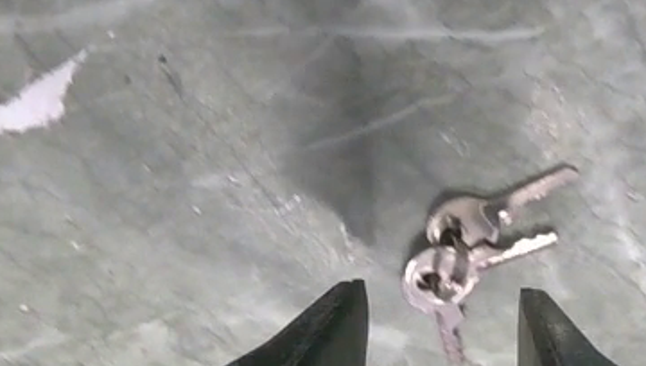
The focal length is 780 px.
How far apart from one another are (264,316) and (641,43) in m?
0.097

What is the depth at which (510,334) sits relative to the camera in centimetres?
17.2

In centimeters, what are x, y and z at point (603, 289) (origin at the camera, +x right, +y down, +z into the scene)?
(6.2, 2.4, 16.4)

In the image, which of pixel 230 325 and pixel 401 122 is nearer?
pixel 401 122

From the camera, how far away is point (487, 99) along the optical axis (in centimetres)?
14.4

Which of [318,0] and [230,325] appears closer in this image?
[318,0]

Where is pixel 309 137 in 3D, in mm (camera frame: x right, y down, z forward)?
(-2, -9, 151)

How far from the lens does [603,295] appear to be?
0.541 ft

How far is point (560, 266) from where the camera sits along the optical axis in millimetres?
162

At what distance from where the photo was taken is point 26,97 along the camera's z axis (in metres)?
0.152

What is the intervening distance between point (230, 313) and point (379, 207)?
42 mm

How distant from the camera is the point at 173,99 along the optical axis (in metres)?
0.150

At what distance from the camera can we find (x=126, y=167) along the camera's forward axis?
6.21 inches

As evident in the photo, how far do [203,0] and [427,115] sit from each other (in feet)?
0.145

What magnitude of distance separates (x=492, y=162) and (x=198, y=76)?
0.057 meters

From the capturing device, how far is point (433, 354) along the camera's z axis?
17.7 cm

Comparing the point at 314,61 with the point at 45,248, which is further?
the point at 45,248

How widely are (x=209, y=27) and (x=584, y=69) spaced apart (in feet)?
0.222

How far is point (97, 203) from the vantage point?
6.39 inches

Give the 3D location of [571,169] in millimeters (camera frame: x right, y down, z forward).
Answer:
(50, -3, 150)
